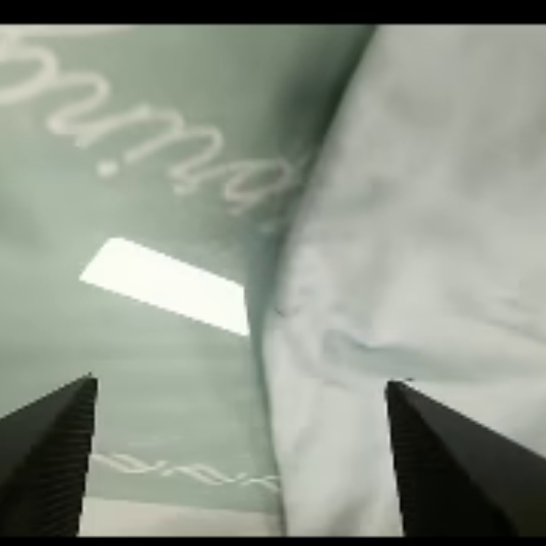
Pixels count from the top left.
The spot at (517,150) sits 21.1 cm from the camera.
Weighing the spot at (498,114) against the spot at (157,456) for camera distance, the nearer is the spot at (498,114).
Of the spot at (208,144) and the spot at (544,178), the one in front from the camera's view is the spot at (208,144).
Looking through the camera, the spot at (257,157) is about 18.3 cm away.
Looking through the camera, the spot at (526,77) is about 19.4 cm away.
